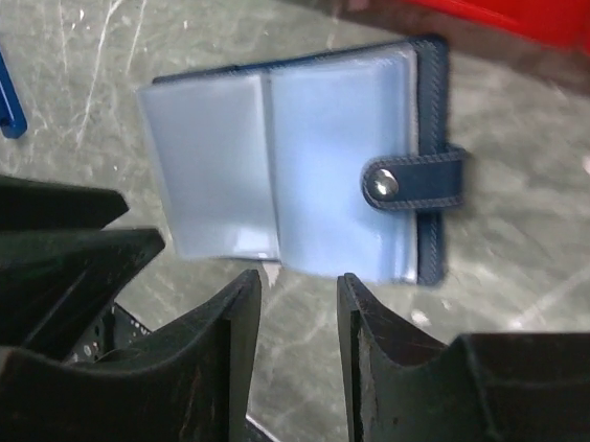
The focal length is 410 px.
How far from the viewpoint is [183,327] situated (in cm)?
9.1

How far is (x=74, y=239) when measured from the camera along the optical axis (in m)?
0.159

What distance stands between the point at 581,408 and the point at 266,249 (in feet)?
0.648

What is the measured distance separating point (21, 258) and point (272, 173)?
11.1 cm

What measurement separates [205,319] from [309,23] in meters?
0.148

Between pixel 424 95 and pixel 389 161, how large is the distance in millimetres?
30

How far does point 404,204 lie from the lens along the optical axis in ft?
0.526

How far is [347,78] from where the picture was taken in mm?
172

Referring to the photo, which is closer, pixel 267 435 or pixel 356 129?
pixel 356 129

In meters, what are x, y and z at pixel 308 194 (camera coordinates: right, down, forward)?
(0.007, -0.013, 0.200)

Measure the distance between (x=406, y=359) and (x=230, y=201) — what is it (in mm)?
167

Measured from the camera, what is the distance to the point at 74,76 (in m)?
0.303

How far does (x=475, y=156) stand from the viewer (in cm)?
15.9

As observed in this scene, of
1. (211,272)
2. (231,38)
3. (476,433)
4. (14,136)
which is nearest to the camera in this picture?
(476,433)

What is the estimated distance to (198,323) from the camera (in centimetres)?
9.3

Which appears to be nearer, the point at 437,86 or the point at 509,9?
the point at 509,9

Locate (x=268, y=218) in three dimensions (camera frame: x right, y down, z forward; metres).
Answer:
(-0.014, -0.001, 0.218)

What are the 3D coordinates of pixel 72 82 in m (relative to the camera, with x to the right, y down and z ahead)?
(-0.162, -0.101, 0.307)

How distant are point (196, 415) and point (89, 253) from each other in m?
0.109

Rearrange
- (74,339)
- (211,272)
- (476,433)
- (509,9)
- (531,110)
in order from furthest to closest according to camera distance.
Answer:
(211,272) → (74,339) → (531,110) → (509,9) → (476,433)

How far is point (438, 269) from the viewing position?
0.577 ft

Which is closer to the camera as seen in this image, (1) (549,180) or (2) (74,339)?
(1) (549,180)

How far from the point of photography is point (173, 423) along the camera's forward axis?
0.066 metres
